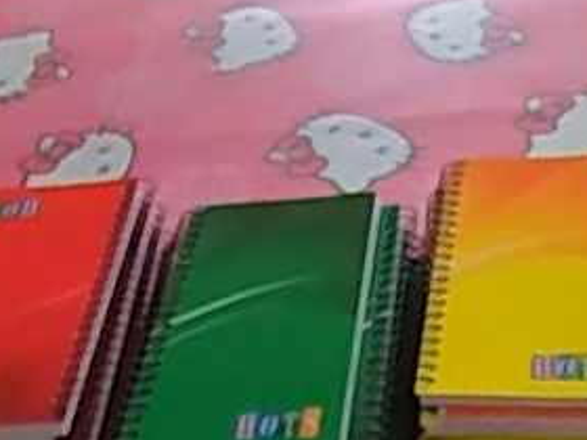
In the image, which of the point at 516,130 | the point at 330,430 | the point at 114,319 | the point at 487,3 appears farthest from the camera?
the point at 487,3

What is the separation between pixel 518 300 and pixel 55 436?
17.4cm

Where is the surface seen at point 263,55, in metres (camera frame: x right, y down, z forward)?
(-0.021, -0.115, 0.883)

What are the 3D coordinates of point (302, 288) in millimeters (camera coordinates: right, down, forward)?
(4, 26, 483)

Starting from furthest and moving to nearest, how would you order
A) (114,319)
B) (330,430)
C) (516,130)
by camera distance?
(516,130) → (114,319) → (330,430)

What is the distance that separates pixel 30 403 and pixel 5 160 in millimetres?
410

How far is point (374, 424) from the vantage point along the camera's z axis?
442 mm

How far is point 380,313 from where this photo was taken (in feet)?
1.563

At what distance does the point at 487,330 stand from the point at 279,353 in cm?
7.7

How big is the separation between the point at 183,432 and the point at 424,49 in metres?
0.474

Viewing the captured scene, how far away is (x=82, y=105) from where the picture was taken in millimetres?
869

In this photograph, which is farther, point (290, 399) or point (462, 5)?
point (462, 5)

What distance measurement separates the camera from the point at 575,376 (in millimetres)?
435

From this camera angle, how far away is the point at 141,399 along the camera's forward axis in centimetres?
46.6

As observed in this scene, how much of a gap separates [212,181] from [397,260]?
0.308 meters

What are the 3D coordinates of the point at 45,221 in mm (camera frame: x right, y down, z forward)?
(-102, 0, 537)

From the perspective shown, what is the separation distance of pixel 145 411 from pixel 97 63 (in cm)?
48.8

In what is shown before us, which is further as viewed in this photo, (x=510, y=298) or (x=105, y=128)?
(x=105, y=128)

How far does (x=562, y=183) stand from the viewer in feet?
1.667

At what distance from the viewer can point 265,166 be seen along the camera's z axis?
2.603 feet

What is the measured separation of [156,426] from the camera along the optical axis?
0.453 meters

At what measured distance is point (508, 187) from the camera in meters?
0.512
